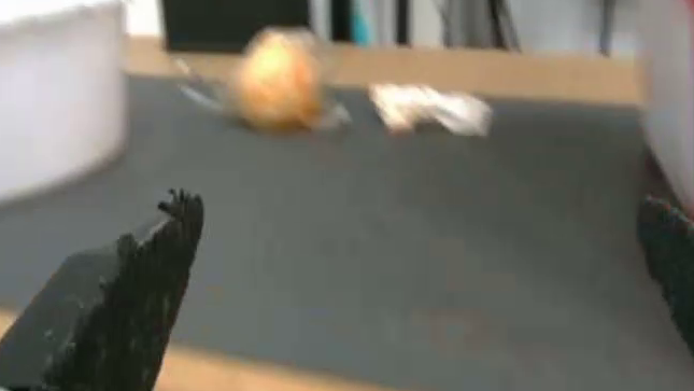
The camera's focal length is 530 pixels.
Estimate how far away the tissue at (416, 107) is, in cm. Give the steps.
Actual span ~ 10.8 cm
Endpoints: (374, 105), (491, 113)
Span in the image = sqrt((491 - 374)**2 + (113 - 105)**2) = 117 px
Depth = focal length * actual span / span in the image = 530 * 10.8 / 117 = 48.9 cm
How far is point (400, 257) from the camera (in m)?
0.30
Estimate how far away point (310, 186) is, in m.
0.39
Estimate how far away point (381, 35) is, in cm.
153.2
